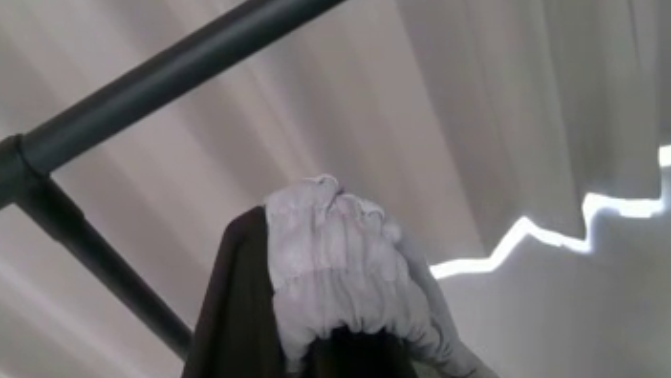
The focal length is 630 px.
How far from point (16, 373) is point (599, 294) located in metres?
1.238

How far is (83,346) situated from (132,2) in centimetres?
76.2

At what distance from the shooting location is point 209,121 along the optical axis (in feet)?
3.461

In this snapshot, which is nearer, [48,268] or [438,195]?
[48,268]

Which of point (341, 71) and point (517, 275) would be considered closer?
point (341, 71)

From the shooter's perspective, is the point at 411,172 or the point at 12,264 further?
the point at 411,172

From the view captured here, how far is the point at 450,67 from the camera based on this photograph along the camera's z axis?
116.2 cm

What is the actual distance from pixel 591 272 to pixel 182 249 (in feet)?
2.816

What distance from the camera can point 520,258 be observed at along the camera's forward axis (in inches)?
58.33

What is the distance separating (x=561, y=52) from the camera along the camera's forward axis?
1.220 m

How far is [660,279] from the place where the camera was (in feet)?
4.409

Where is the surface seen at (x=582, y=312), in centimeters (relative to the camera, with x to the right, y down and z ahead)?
(49.4, 25.5, 134.9)

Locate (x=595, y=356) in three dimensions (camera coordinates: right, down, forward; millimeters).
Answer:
(496, 328, 1279)

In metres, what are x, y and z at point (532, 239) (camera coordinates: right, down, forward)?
(0.439, 0.120, 1.504)

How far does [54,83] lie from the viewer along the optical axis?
35.61 inches

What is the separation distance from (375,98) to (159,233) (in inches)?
18.58

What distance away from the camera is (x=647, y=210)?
4.799 ft

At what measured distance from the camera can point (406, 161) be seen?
1265 millimetres

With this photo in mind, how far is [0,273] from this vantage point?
106.5 cm

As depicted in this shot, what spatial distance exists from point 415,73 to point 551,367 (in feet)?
2.107

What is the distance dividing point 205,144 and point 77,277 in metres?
0.372
